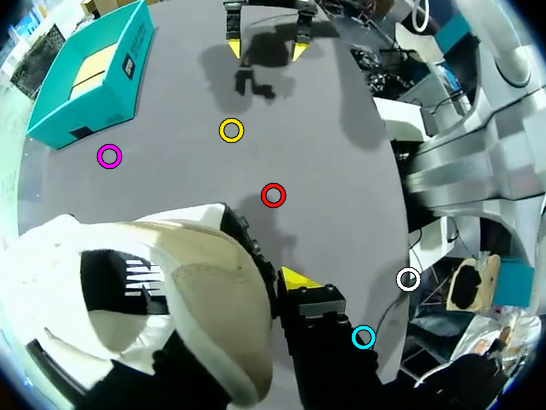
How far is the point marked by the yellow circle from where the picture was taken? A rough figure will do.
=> About 0.36m.
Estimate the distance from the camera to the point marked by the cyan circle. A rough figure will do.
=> That's 0.38m.
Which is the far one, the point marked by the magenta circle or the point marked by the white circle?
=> Probably the point marked by the white circle.
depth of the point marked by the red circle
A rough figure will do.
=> Approximately 0.37m.
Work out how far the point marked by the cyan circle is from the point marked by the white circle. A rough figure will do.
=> The distance is about 0.20m.
